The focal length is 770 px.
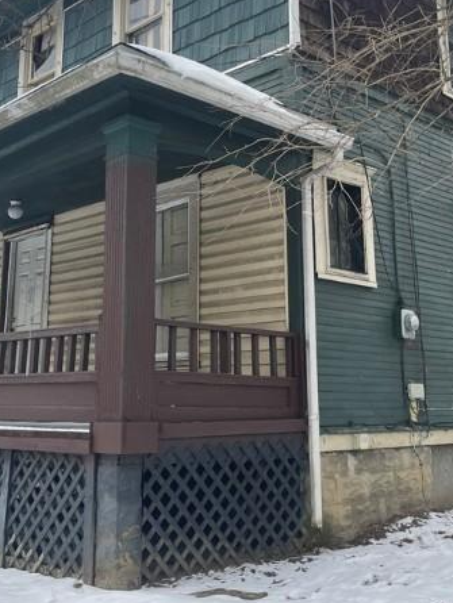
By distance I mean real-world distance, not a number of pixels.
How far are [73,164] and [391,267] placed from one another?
3.63 meters

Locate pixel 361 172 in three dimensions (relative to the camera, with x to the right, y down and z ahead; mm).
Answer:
(1429, -1365, 8006)

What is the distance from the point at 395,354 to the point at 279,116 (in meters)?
3.16

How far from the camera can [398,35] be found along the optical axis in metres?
4.48

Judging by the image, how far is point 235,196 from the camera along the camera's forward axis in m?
7.68

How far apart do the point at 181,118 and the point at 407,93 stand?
1924 mm

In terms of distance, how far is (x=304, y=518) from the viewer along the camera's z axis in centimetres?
695

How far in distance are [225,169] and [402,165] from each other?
2.38 metres

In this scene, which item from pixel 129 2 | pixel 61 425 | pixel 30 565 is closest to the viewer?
pixel 30 565

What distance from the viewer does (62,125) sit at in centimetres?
605

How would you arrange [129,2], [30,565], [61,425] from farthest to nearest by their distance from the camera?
[129,2] > [61,425] > [30,565]

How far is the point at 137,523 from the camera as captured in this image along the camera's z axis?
18.4 feet

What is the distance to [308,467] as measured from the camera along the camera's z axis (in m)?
7.02

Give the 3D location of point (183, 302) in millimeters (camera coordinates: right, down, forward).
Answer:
(-457, -1, 8146)

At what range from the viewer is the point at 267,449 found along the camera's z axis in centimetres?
672

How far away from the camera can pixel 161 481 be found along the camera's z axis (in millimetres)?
5953

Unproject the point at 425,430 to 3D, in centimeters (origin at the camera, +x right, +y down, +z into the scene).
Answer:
(215, 138, 849)

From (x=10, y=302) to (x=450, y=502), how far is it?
6.31 metres

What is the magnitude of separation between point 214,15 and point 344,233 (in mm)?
2854

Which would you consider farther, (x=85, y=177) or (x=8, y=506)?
(x=85, y=177)

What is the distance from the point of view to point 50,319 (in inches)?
395

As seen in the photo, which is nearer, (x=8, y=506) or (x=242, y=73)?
(x=8, y=506)

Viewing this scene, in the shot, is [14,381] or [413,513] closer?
[14,381]
